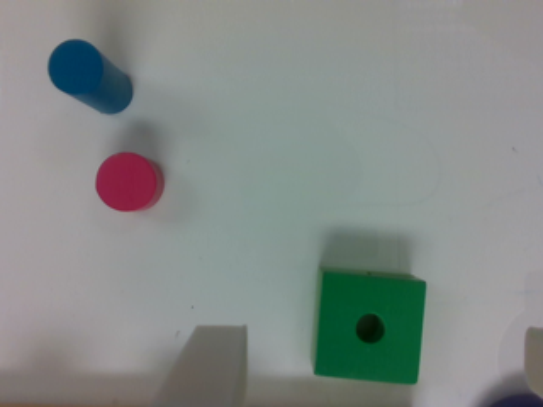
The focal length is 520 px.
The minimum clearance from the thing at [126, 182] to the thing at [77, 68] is 2.7 centimeters.
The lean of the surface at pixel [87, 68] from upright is 87 degrees.
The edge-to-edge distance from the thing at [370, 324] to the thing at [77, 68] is 15.5 centimeters.
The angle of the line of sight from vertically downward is 1 degree.
